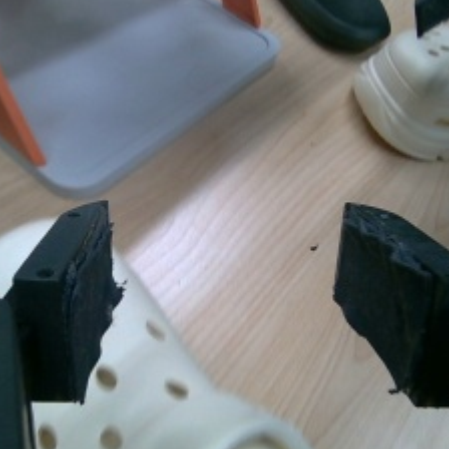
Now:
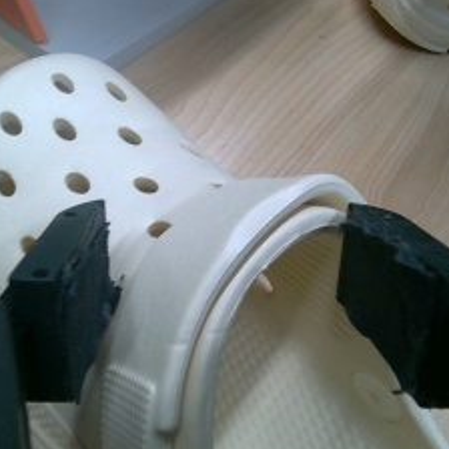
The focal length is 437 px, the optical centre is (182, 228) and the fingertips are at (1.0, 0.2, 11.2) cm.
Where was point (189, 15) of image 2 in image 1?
[185, 126]
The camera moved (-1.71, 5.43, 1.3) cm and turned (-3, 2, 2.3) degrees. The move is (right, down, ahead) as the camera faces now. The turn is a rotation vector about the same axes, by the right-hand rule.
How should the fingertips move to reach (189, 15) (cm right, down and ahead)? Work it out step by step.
In image 1: (185, 126)
Lens distortion: small
Corrected for the turn = (185, 126) rotated by (3, -2, -2.3) degrees = (165, 102)
Disparity in y = 102 − 15 = 87 px
Pixels from centre = 102 − 228 = -126 px
Depth = (focal length × move down − pixels from centre × move ahead) / disparity = (437 × 5.43 − (-126) × 1.3) / 87 = (2372.91 − (-163.8)) / 87 = 2536.71 / 87 = 29.2 cm
Right of the camera ≈ 0.5 cm
Down from the camera ≈ -14.4 cm
From the fingertips = (right, down, depth) − fingertips = (0.5, -14.4, 29.2) − (1.0, 0.2, 11.2) = (-0.5, -14.6, 18.0) cm
Is that point where the fingertips would close? no
